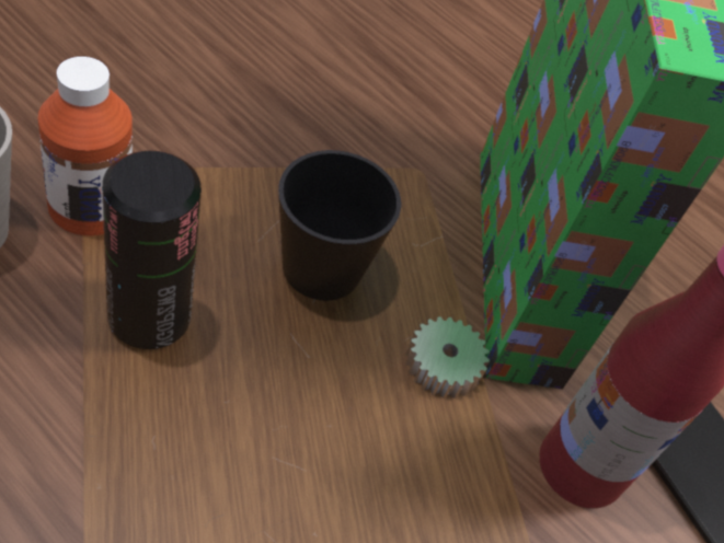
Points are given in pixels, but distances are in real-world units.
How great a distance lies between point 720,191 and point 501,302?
0.29m

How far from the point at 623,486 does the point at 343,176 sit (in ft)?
0.89

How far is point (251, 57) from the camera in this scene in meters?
0.80

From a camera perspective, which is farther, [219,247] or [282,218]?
[219,247]

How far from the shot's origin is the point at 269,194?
0.71 m

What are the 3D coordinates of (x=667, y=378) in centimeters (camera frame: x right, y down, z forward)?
(15.8, 5.5, 48.6)

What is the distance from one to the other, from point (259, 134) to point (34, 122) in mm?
167

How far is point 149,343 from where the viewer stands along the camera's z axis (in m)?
0.60

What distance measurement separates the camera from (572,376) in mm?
659

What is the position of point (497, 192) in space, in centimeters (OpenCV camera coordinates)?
(10.0, -5.9, 69.6)

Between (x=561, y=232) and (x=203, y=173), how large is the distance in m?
0.29

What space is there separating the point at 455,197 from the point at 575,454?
0.820ft

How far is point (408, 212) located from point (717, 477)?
11.38 inches

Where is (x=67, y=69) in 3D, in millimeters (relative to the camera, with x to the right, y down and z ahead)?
(-178, -122, 575)

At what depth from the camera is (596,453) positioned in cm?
55.2

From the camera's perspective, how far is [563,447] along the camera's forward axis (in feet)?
1.89

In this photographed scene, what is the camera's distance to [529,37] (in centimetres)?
67.6

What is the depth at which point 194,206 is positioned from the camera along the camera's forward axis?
0.52 meters

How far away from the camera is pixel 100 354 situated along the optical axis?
0.60 m
